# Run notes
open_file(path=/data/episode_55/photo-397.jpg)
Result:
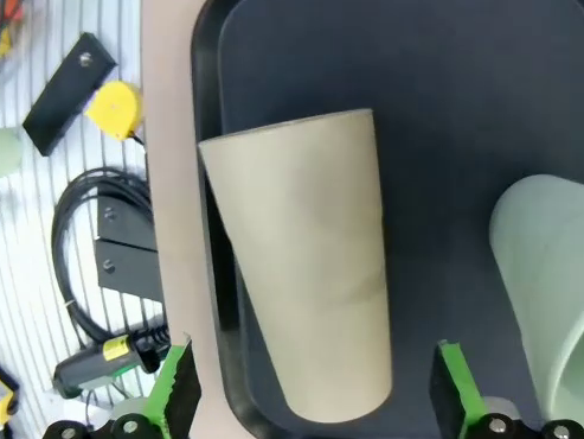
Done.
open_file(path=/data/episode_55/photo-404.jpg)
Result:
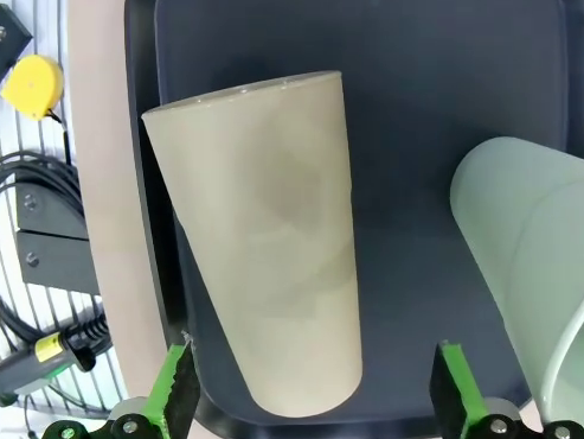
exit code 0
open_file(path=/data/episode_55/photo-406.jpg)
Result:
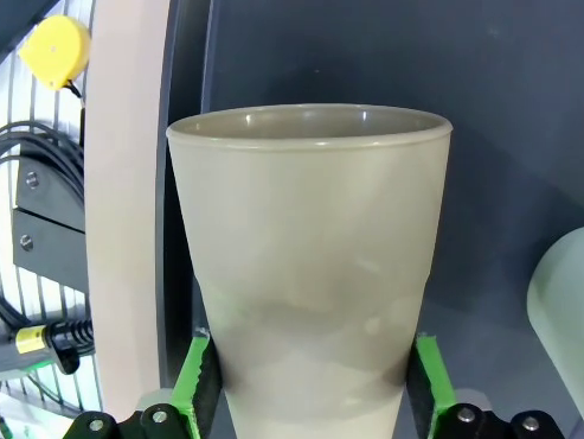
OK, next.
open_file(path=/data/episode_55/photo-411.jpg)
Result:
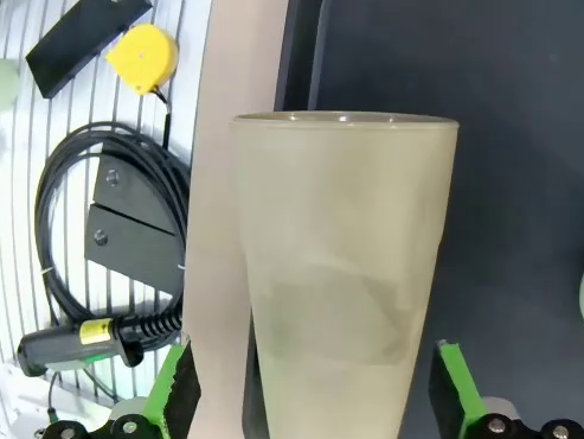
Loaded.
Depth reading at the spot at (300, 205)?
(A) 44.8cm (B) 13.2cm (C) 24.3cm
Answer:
(B)
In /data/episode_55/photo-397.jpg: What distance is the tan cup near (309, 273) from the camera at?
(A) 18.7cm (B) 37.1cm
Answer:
(A)
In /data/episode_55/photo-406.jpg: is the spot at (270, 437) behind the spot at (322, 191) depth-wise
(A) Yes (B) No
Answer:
(A)
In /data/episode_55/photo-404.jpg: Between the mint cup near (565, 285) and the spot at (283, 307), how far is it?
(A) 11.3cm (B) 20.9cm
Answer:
(A)
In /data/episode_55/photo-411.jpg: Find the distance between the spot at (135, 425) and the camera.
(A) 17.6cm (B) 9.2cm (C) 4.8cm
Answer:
(B)
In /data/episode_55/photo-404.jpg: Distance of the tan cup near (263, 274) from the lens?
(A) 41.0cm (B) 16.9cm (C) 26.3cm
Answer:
(B)
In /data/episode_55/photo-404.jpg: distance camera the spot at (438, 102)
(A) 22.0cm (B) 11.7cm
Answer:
(A)
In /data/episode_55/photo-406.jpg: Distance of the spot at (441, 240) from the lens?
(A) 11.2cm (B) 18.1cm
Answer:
(B)
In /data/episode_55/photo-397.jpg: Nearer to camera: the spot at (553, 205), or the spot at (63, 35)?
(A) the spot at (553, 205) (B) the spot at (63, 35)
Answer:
(A)
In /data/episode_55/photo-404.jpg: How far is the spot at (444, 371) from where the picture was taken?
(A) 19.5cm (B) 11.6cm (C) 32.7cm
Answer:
(B)
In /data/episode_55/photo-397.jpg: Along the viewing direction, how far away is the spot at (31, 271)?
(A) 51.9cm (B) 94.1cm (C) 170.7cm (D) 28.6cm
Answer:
(A)
